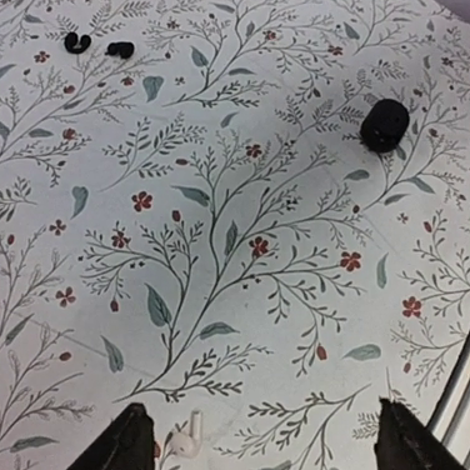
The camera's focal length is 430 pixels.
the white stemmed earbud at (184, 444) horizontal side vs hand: left
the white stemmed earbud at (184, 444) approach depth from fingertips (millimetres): 91
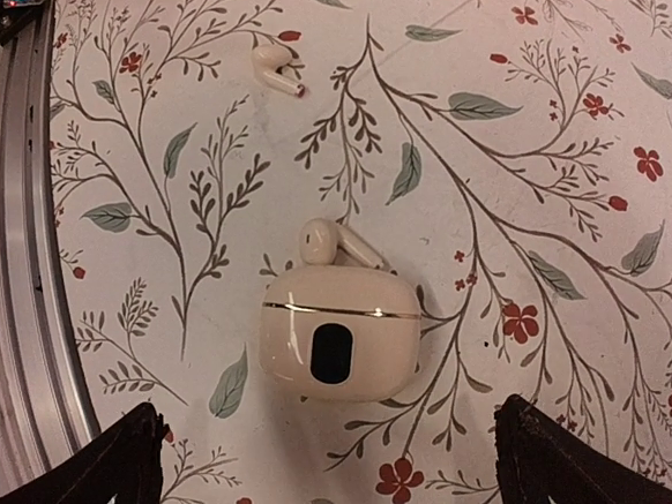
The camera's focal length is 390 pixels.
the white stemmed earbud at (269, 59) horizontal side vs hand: left
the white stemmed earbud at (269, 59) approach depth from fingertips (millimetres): 117
